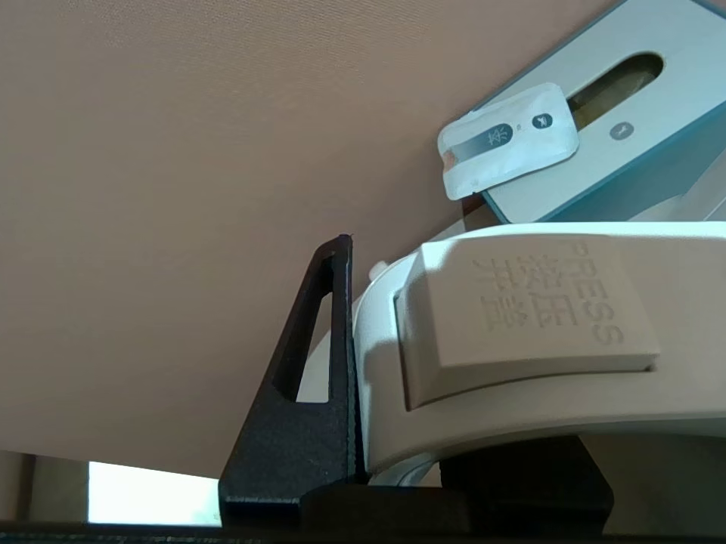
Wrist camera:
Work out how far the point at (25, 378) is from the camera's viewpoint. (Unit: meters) 0.415 m.
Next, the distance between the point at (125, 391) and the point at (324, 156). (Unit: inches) 12.4 in.
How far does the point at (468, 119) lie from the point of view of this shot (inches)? 14.0 in.
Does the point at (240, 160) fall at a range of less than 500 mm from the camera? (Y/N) Y.
